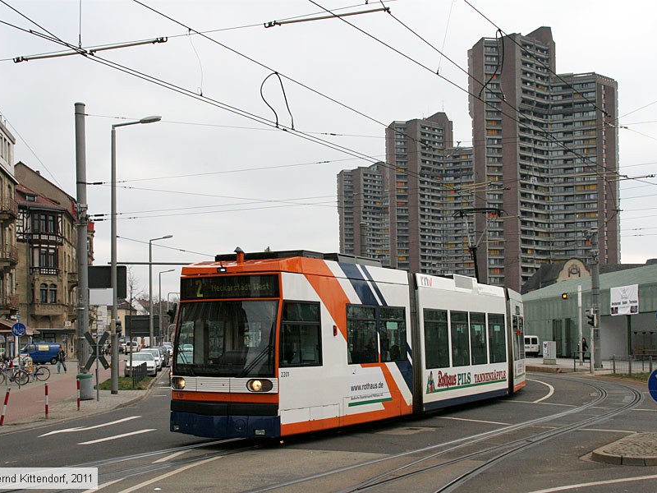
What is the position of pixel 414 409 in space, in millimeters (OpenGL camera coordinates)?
(1705, -3237, -16145)

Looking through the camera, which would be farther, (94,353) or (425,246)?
(425,246)

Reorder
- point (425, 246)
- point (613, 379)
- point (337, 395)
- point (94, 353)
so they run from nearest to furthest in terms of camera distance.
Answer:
point (337, 395)
point (94, 353)
point (613, 379)
point (425, 246)

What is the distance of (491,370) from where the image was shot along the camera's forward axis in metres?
20.4

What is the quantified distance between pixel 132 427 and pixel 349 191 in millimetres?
58721

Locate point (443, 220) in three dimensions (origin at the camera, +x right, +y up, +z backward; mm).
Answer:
(11171, 2522, -79235)

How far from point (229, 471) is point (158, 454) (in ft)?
6.88

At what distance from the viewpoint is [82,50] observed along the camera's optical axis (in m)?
14.9

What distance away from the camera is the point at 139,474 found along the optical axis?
10.2 meters

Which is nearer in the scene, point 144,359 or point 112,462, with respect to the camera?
point 112,462

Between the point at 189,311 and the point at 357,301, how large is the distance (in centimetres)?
312

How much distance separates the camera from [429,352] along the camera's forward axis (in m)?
16.9

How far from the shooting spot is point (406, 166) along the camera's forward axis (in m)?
73.8

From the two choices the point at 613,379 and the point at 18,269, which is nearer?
the point at 613,379

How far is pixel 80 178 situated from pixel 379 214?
5289cm

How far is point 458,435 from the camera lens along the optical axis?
47.5 feet

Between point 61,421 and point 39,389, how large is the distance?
600 inches

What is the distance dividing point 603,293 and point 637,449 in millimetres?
44456

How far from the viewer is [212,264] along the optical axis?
13279 mm

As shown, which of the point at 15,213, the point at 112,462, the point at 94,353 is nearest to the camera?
the point at 112,462

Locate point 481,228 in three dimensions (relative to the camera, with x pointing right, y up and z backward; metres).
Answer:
(13.18, 1.52, -69.91)

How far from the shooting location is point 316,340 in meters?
13.2

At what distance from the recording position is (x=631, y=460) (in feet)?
35.4
